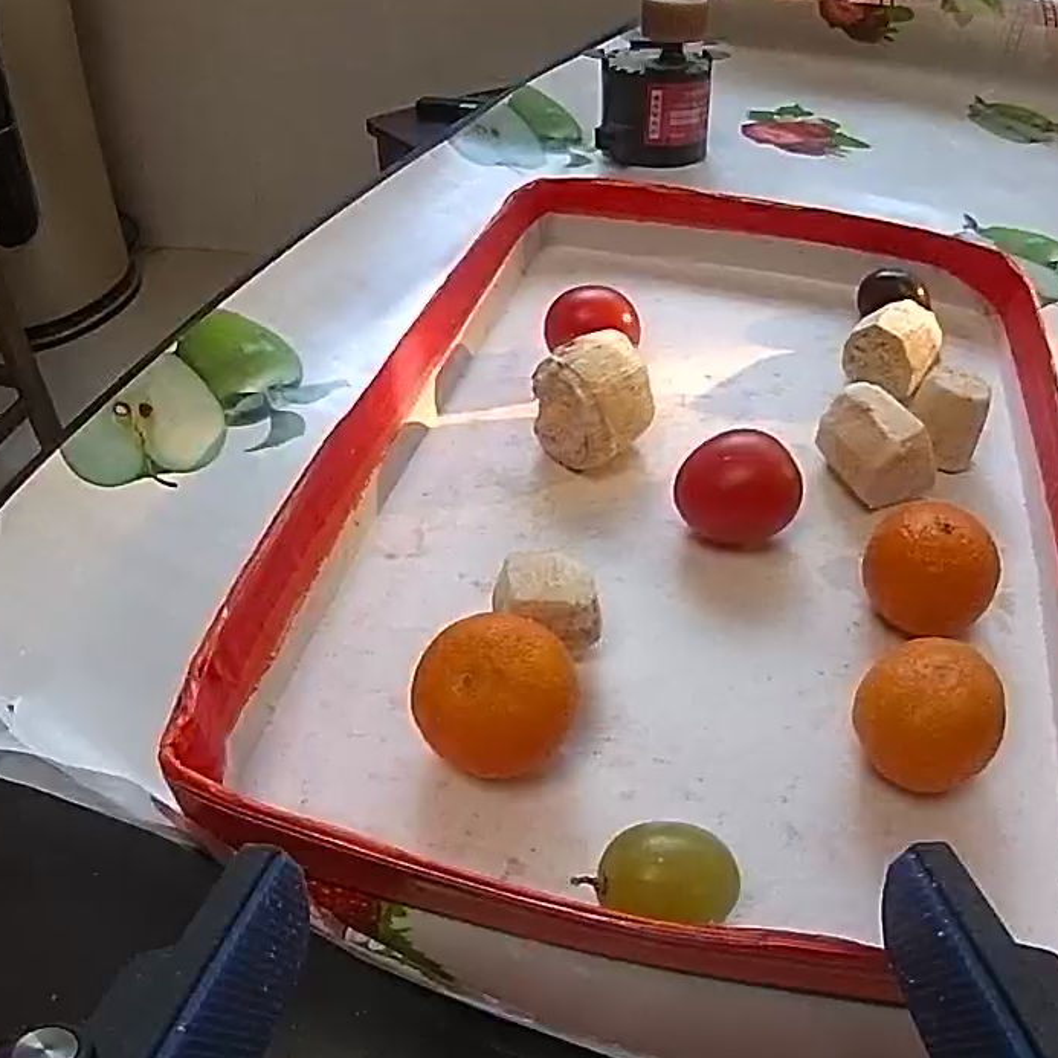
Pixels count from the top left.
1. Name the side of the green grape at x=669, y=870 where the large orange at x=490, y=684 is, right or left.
left
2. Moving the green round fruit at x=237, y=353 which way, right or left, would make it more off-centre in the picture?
left
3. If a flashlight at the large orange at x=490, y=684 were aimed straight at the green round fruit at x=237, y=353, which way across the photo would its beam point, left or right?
left
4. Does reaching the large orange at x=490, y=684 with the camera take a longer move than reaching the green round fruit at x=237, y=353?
no
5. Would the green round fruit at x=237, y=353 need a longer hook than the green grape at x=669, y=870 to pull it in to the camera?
yes
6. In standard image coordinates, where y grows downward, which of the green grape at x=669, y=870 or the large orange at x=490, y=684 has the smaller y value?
the large orange
